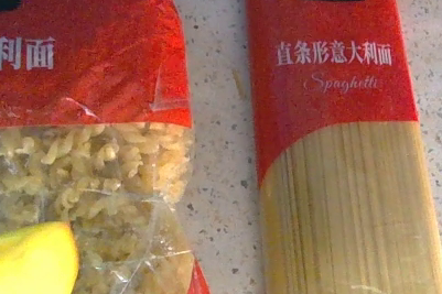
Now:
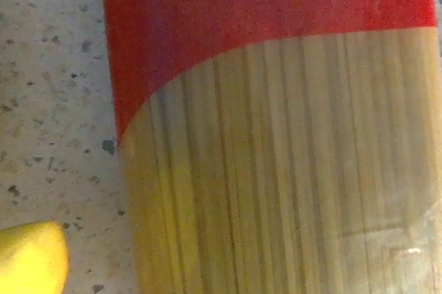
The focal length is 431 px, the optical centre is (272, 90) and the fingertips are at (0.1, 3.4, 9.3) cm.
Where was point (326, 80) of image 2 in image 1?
[370, 144]
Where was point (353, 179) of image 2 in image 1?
[386, 195]
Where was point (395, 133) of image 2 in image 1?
[404, 172]
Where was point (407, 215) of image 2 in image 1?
[413, 216]
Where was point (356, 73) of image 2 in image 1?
[384, 141]
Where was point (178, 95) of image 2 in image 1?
[300, 149]
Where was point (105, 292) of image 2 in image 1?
[239, 273]
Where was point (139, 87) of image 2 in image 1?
[278, 145]
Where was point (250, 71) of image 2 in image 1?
[335, 137]
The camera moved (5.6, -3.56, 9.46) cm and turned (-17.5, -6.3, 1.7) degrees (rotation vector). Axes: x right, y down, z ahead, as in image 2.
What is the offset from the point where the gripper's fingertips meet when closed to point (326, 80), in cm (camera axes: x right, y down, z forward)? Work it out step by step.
Same point in image 1: (370, 144)
Lens distortion: small
With the camera's turn undone = (370, 144) rotated by (17.5, 6.3, -1.7) degrees = (423, 7)
Parallax in x = 423 - 326 = 97 px
Pixels from centre = 423 - 272 = 151 px
Depth = (focal length · move right - pixels from centre · move ahead) / parallax = (431 · 5.6 - 151 · 9.46) / 97 = (2413.6 - 1428.46) / 97 = 985.14 / 97 = 10.2 cm
Right of the camera = (x - centre x) · depth / focal length = (326 - 272) · 10.2 / 431 = 1.3 cm
Down from the camera = (y - centre y) · depth / focal length = (80 - 90) · 10.2 / 431 = -0.2 cm
Offset = (right, down, depth) - fingertips = (1.3, -0.2, 10.2) - (0.1, 3.4, 9.3) = (1.2, -3.6, 0.9) cm
Between the fingers? no
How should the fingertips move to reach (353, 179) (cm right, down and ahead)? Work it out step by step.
Same point in image 1: (386, 195)
Lens distortion: small
With the camera's turn undone = (386, 195) rotated by (17.5, 6.3, -1.7) degrees = (436, 58)
Parallax in y = 58 - 179 = -121 px
Pixels from centre = 58 - 90 = -32 px
Depth = (focal length · move down - pixels from centre · move ahead) / parallax = (431 · (-3.56) - (-32) · 9.46) / (-121) = (-1534.36 - (-302.72)) / (-121) = -1231.64 / (-121) = 10.2 cm
Right of the camera = (x - centre x) · depth / focal length = (353 - 272) · 10.2 / 431 = 1.9 cm
Down from the camera = (y - centre y) · depth / focal length = (179 - 90) · 10.2 / 431 = 2.1 cm
Offset = (right, down, depth) - fingertips = (1.9, 2.1, 10.2) - (0.1, 3.4, 9.3) = (1.8, -1.3, 0.9) cm
Between the fingers? maybe
